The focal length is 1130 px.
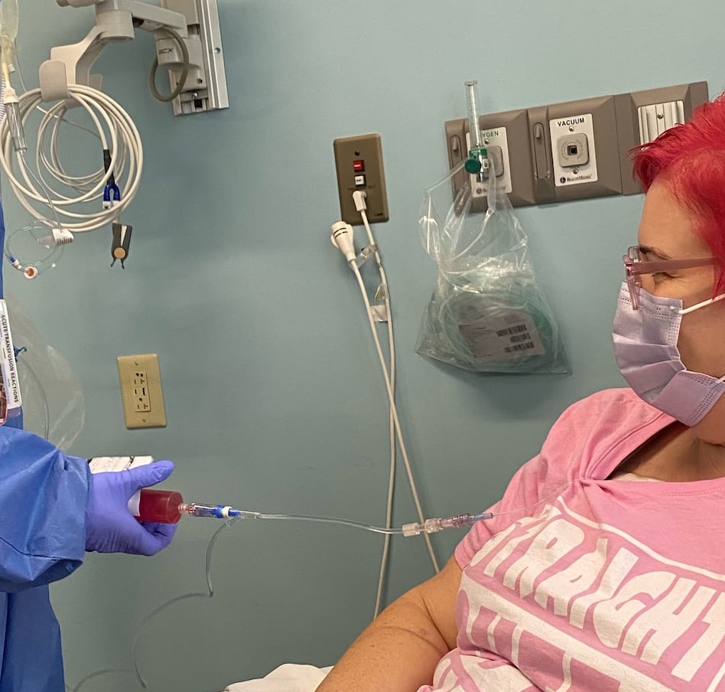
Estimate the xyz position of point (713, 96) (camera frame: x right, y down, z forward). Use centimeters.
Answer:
(52, -37, 168)

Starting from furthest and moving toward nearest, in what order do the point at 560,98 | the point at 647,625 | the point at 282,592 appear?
the point at 282,592
the point at 560,98
the point at 647,625

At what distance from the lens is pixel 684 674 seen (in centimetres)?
100

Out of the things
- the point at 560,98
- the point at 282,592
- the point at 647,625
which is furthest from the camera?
the point at 282,592

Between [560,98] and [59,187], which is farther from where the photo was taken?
[59,187]

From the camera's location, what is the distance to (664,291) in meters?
1.18

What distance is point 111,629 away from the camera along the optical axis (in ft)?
7.48

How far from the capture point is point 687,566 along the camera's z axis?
3.60ft

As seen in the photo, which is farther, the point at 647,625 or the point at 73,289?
the point at 73,289

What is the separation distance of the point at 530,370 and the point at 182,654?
93 cm

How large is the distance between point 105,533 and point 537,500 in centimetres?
52

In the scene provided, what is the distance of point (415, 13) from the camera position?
1.85 m

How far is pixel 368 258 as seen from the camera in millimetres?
1930

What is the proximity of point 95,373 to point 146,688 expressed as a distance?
2.10 feet

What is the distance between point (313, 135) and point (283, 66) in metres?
0.13

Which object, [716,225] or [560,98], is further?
[560,98]

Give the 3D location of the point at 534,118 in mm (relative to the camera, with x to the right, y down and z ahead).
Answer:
(267, -353, 1772)

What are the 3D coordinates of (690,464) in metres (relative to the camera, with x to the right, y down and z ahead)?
(0.37, 0.13, 1.25)

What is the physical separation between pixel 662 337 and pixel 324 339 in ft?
2.98

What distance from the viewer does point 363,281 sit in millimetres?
1943

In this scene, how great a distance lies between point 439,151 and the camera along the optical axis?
73.2 inches

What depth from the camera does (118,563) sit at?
2.25 meters

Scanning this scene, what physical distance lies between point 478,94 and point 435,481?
64cm
